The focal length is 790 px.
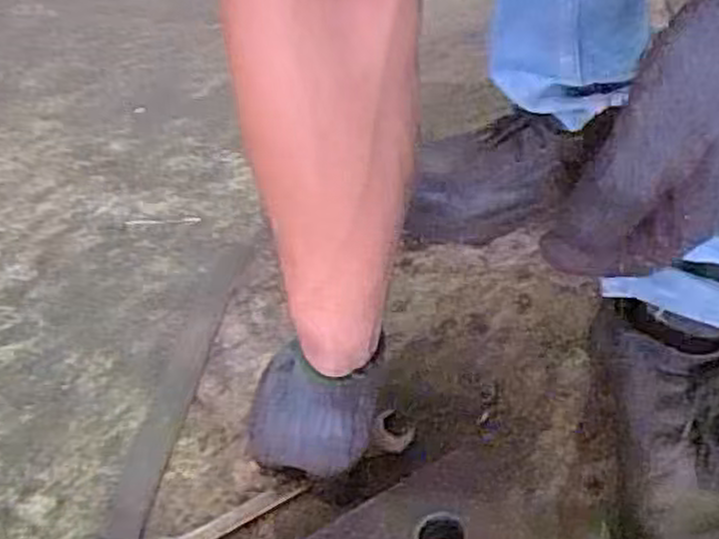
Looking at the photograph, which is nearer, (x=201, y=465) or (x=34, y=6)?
(x=201, y=465)

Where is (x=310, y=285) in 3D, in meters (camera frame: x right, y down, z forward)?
(-0.025, 0.009, 0.414)

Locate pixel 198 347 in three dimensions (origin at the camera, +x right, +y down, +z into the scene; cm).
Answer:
(-13.2, 6.5, 65.4)

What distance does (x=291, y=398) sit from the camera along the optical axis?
1.591 feet

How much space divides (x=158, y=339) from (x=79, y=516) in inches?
6.17

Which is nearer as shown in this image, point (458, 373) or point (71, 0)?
point (458, 373)

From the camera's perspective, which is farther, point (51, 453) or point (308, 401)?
point (51, 453)

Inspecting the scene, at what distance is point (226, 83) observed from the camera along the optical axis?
35.07 inches

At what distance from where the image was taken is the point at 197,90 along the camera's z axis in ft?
2.898

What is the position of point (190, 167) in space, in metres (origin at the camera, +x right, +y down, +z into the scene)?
(-0.168, -0.101, 0.804)

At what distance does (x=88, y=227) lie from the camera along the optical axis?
2.474ft

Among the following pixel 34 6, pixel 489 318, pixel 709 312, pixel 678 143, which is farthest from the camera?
pixel 34 6

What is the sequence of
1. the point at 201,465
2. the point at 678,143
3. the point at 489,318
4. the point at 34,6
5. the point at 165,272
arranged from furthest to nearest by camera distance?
the point at 34,6 > the point at 165,272 > the point at 489,318 > the point at 201,465 > the point at 678,143

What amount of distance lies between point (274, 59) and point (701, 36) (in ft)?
0.528

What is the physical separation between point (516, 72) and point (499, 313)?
19.1 centimetres

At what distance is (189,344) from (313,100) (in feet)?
1.219

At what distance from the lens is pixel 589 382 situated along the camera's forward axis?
586mm

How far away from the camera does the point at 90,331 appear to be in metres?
0.671

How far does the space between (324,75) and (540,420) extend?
0.334 metres

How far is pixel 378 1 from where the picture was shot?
320mm

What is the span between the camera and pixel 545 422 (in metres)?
0.562

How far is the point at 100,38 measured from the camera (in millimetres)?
984

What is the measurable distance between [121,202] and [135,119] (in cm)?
13.9
